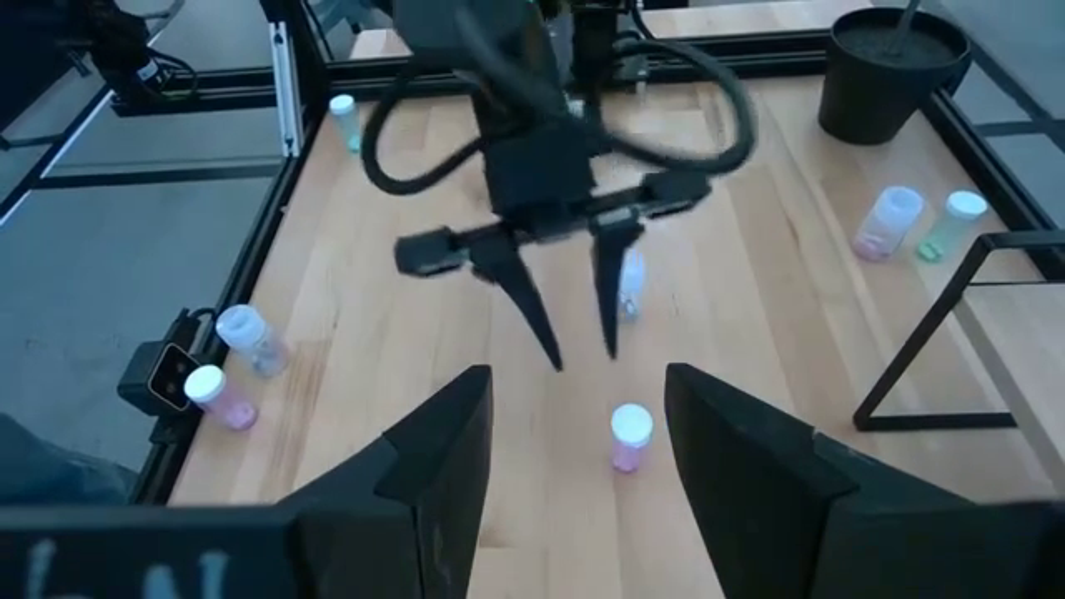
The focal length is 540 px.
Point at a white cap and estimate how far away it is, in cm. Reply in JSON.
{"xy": [629, 421], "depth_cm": 34.3}
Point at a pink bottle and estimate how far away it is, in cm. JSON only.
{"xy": [217, 396], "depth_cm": 39.0}
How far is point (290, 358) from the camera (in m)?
0.468
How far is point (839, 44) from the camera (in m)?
0.523
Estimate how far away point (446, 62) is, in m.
0.248
